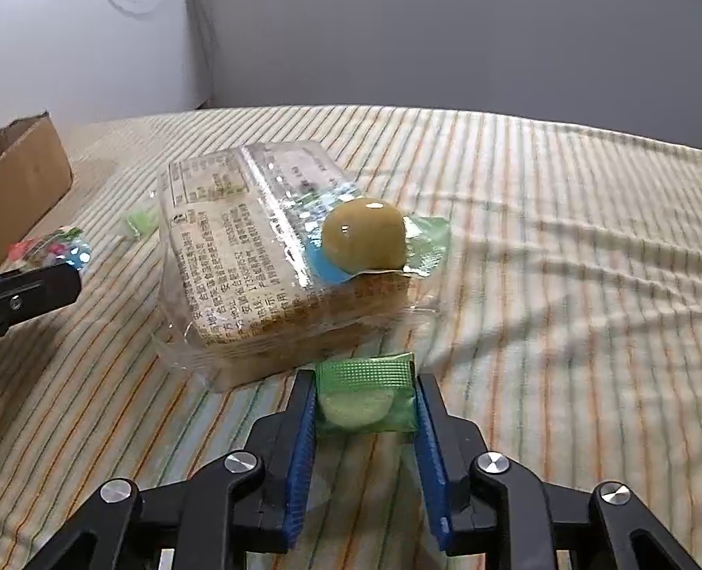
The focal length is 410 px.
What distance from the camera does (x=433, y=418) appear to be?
3.68 inches

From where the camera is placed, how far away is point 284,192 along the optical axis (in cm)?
15.7

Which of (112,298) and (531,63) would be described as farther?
(531,63)

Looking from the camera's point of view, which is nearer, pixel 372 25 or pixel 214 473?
pixel 214 473

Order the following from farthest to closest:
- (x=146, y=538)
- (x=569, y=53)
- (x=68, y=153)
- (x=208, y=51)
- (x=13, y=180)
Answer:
(x=208, y=51), (x=569, y=53), (x=68, y=153), (x=13, y=180), (x=146, y=538)

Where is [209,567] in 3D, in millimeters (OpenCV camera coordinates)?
(-21, 42, 48)

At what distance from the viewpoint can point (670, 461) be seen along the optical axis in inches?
3.79

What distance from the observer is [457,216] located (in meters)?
0.195

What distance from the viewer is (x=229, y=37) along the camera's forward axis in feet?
2.141

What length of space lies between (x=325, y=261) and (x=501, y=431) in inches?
3.03

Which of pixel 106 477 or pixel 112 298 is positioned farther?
pixel 112 298

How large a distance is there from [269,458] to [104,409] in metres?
0.092

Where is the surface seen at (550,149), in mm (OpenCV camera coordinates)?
(129, -88, 236)

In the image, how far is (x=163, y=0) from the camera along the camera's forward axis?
532 millimetres

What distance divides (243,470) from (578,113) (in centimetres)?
77.1

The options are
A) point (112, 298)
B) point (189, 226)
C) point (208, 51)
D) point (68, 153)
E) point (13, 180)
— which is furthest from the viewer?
point (208, 51)

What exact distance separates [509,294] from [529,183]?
88 millimetres

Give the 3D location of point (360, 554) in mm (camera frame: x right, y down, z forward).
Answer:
(2, 73, 95)

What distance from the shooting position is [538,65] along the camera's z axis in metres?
0.576

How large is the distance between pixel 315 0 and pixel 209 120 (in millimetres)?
443

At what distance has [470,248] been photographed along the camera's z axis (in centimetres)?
17.8

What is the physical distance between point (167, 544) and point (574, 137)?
0.308 m

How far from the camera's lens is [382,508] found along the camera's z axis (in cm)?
10.4
